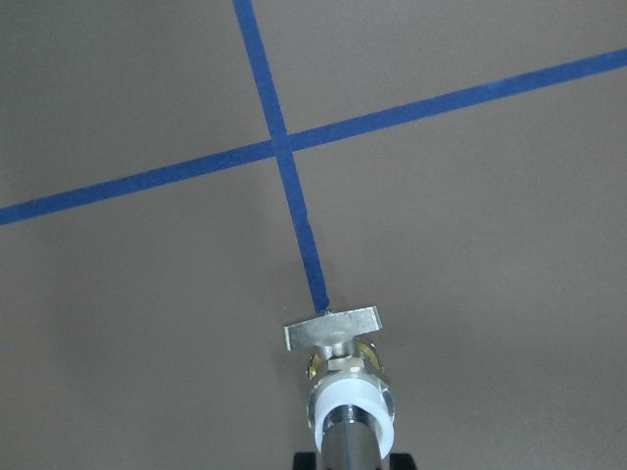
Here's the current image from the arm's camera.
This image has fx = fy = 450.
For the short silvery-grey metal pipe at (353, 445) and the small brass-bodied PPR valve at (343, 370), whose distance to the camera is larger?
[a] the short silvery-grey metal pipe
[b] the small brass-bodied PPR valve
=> [b] the small brass-bodied PPR valve
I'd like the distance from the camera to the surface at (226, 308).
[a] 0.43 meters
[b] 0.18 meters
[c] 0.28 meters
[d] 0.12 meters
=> [c] 0.28 meters
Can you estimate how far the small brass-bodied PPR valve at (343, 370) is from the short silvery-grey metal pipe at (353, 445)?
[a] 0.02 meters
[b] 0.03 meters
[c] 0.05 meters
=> [c] 0.05 meters
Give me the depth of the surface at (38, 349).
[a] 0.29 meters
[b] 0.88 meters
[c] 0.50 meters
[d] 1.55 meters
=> [a] 0.29 meters
